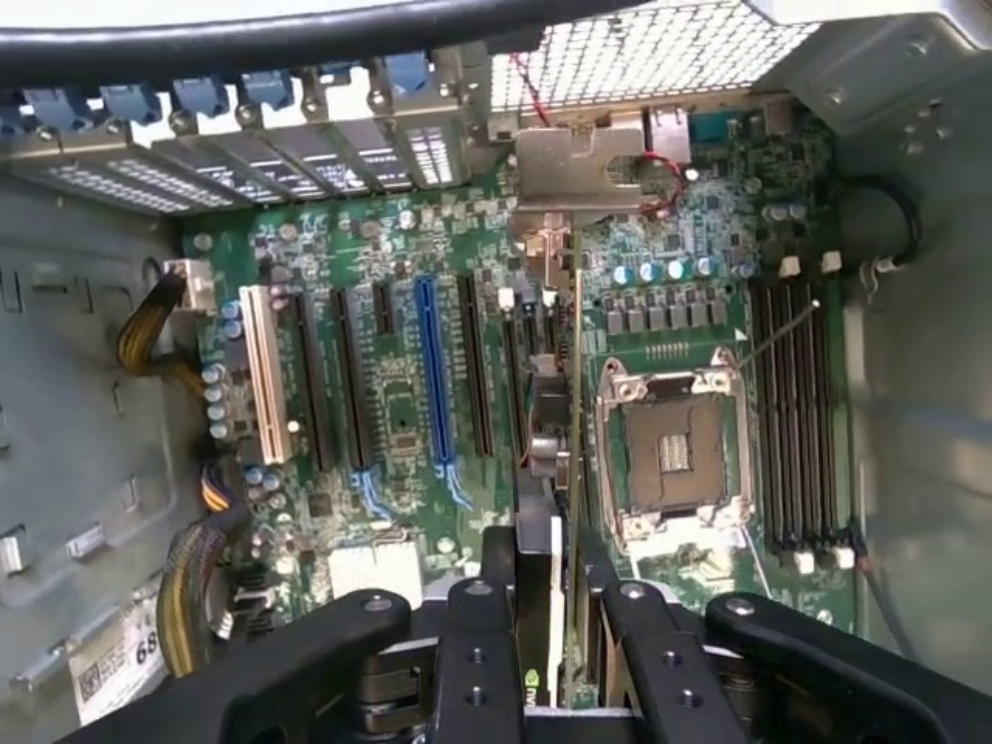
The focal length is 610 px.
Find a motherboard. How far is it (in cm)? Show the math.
Pixel: (380, 334)
Edge pixels: (208, 401), (841, 368)
Size in the image = sqrt((841 - 208)^2 + (401 - 368)^2) = 634 px
Real size: about 31.7 cm
Depth = focal length * real size / size in the image = 610 * 31.7 / 634 = 30.5 cm
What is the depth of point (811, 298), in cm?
30.1
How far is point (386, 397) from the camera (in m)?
0.30
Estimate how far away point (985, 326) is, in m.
0.22
